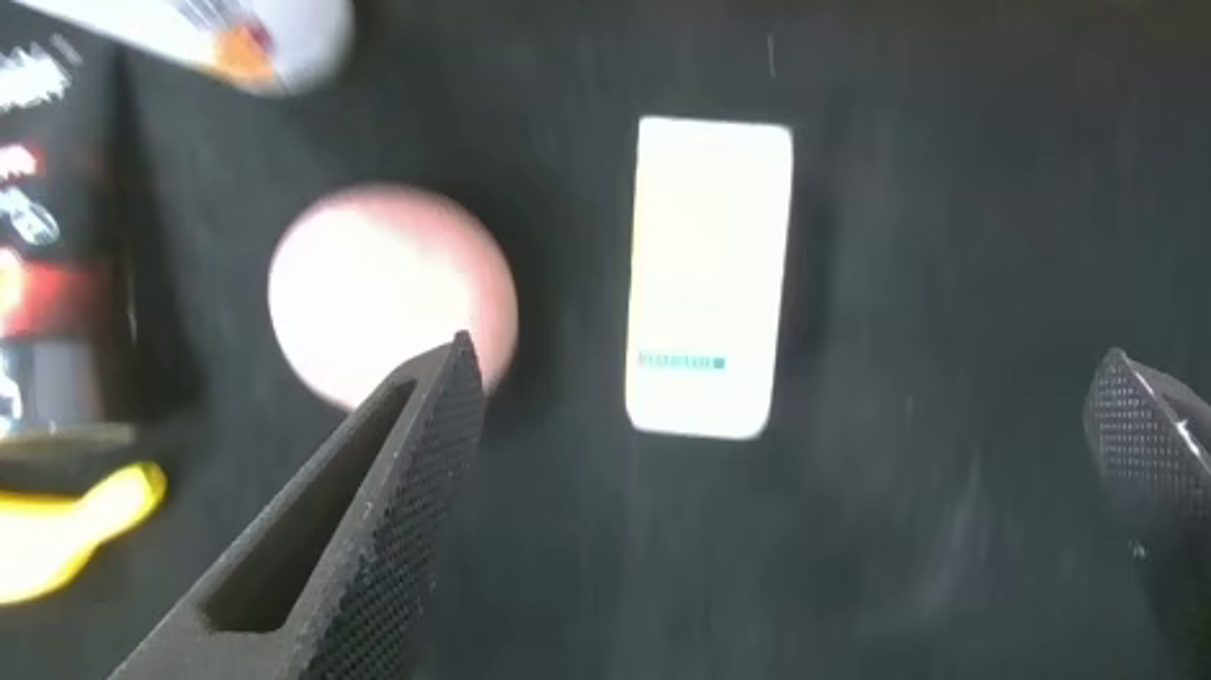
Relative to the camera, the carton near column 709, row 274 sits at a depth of 22.5cm.
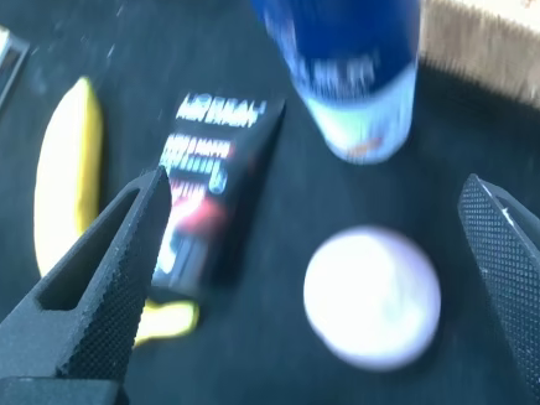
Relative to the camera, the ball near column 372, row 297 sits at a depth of 18.8cm.
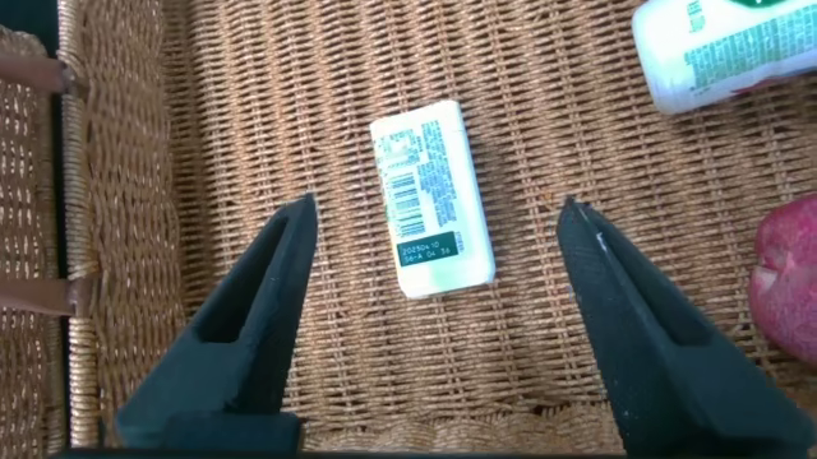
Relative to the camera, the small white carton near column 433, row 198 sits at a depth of 17.7cm.
